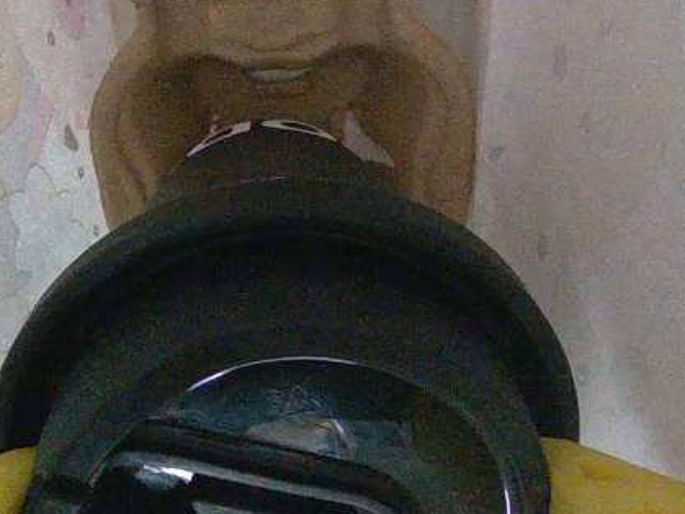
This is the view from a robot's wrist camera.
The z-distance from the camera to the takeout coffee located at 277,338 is 6.8 cm.
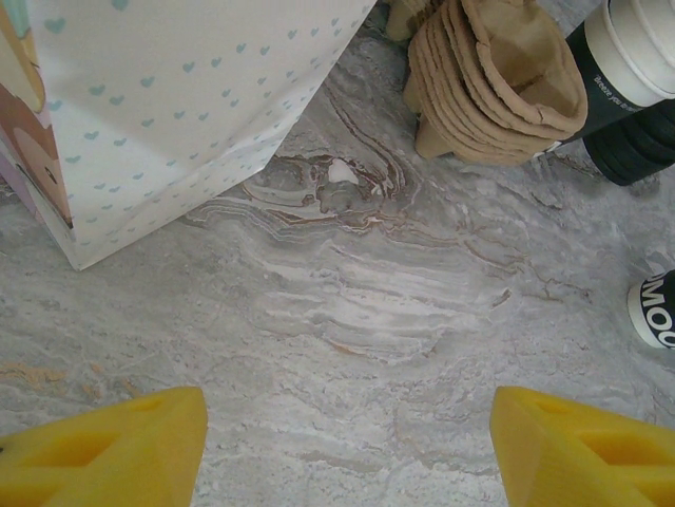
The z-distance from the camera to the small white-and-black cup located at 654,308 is 35.2 cm.
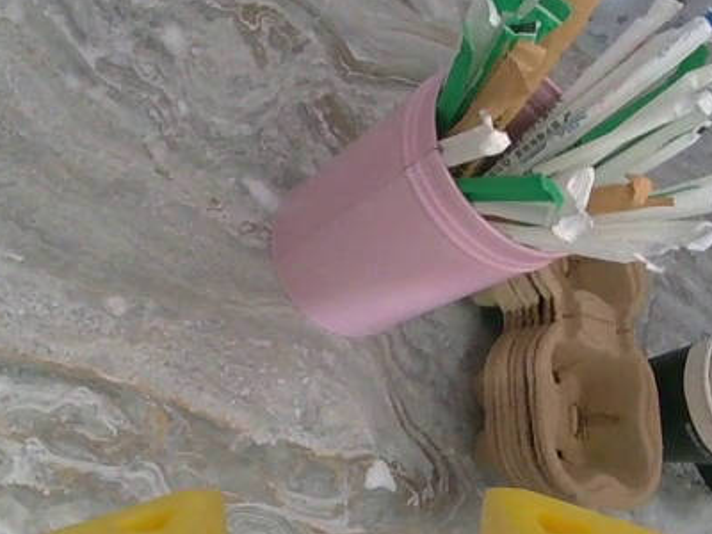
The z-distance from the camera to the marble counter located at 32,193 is 34.9 cm.
